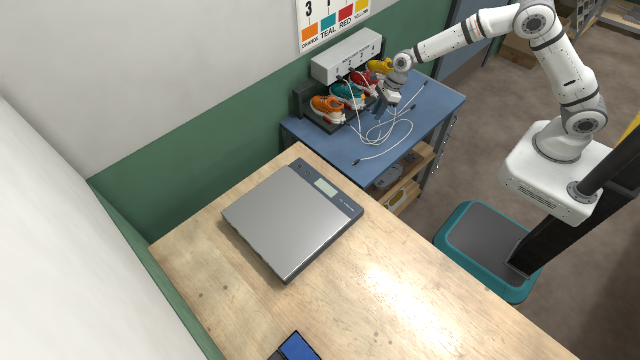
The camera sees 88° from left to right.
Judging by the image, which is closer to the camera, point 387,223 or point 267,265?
point 267,265

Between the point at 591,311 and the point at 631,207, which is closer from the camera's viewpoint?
the point at 591,311

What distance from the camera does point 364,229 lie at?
3.826 ft

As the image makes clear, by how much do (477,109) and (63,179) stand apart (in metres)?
2.79

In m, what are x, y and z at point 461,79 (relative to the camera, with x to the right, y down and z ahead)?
(1.219, -0.866, 2.885)

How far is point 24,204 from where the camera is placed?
1.258 feet

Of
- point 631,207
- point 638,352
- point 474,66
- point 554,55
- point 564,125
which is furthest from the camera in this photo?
point 474,66

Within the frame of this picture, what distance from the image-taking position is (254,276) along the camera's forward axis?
107.5 cm

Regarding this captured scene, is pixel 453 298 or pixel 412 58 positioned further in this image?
pixel 412 58

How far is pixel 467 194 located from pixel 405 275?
1.40 metres

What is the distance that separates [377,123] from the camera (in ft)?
4.83

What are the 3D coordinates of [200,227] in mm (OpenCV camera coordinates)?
(-423, 168, 1184)

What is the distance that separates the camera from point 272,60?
4.125ft

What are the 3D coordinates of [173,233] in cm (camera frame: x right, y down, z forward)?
(-51.3, 18.7, 117.3)

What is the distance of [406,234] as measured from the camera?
1152mm

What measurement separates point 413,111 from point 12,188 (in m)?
1.40

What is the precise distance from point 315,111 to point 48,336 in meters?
1.31

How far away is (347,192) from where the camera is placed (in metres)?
1.26

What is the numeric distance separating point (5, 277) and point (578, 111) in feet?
4.39

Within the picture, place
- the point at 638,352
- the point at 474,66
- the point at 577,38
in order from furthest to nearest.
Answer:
1. the point at 577,38
2. the point at 474,66
3. the point at 638,352

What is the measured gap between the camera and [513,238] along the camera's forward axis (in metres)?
1.76

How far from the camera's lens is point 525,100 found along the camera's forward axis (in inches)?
109.84

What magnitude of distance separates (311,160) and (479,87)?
87.25 inches
